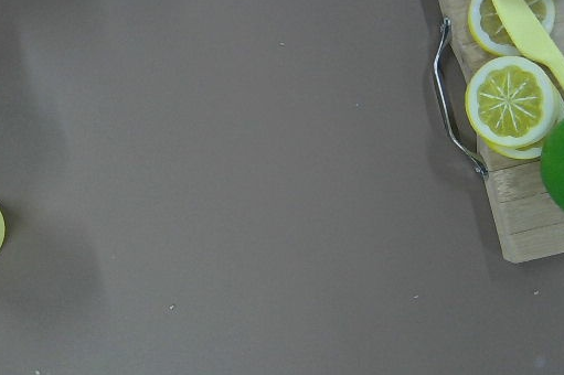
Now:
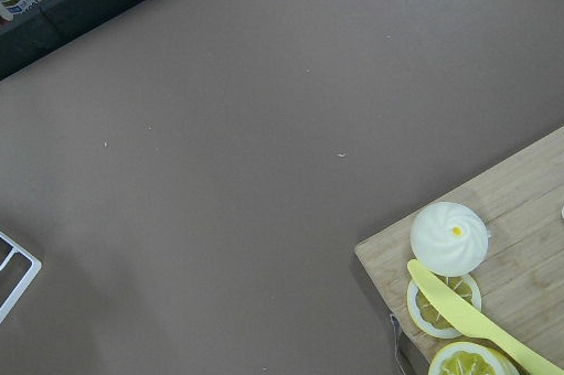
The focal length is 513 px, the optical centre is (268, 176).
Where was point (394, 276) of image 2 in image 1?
out of view
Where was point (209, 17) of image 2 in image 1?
out of view
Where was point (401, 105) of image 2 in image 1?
out of view
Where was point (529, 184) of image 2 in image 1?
out of view
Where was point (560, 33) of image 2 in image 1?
out of view
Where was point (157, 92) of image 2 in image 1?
out of view
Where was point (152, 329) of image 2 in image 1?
out of view
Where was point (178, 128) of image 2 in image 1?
out of view
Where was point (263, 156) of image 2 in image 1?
out of view
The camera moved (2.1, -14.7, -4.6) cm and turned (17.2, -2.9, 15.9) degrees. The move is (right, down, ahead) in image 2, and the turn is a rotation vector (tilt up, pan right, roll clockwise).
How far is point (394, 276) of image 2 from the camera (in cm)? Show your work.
Match in image 1: out of view, so can't triangulate
Estimated depth ≈ 42.4 cm
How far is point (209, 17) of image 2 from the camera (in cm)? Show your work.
Match in image 1: out of view, so can't triangulate
Estimated depth ≈ 54.0 cm
